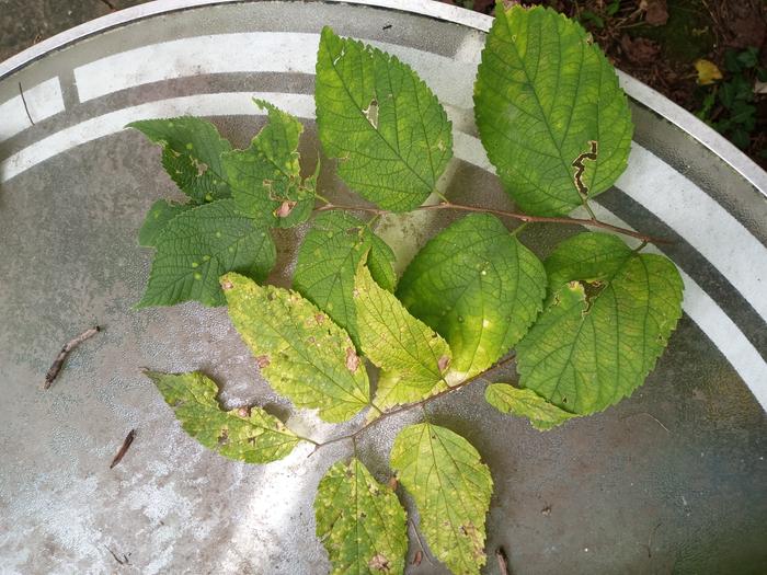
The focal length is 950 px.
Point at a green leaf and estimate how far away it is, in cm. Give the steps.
Pixel: (549, 111)
Edge pixels: (518, 6), (573, 207)
Size in the image = sqrt((573 - 518)^2 + (207 - 6)^2) = 208 px
Physical size: about 8.4 cm
Distance = focal length * physical size / size in the image = 950 * 8.4 / 208 = 38.4 cm
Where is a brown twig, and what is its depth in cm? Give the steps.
Pixel: (513, 215)
Edge pixels: (316, 208), (671, 241)
Size in the image = sqrt((671 - 316)^2 + (241 - 208)^2) = 357 px
Physical size: about 15.2 cm
Distance = focal length * physical size / size in the image = 950 * 15.2 / 357 = 40.4 cm
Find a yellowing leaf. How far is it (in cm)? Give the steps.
Pixel: (221, 424)
Edge pixels: (145, 372), (286, 455)
Size in the image = sqrt((286 - 145)^2 + (455 - 372)^2) = 164 px
Physical size: about 7.5 cm
Distance = focal length * physical size / size in the image = 950 * 7.5 / 164 = 43.4 cm
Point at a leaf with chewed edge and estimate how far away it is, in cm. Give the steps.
Pixel: (598, 323)
Edge pixels: (554, 404), (638, 253)
Size in the image = sqrt((638 - 554)^2 + (404 - 253)^2) = 173 px
Physical size: about 7.2 cm
Distance = focal length * physical size / size in the image = 950 * 7.2 / 173 = 39.5 cm
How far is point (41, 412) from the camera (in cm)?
45.9
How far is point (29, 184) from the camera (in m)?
0.458
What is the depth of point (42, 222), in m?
0.456
